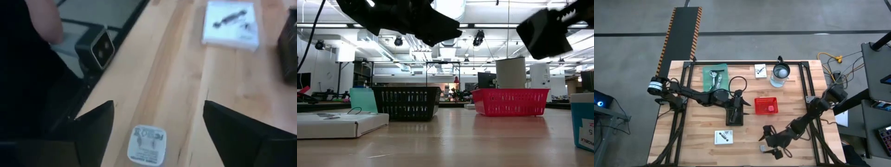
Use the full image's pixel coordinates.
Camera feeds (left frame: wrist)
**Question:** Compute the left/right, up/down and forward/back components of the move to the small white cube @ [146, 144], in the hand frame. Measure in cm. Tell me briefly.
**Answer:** Travel 1.2 cm to the left, 4.3 cm down and 1.1 cm forward.

